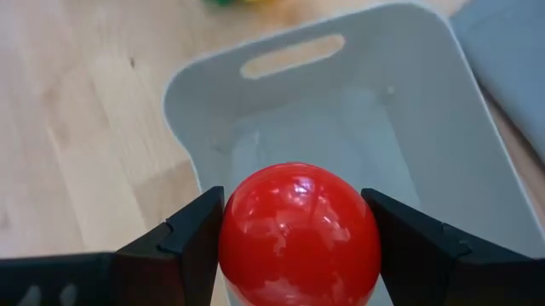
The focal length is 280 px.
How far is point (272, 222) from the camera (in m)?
0.085
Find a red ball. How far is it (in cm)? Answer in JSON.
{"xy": [300, 243], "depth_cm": 8.3}
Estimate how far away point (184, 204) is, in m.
0.190
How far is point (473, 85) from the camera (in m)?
0.120
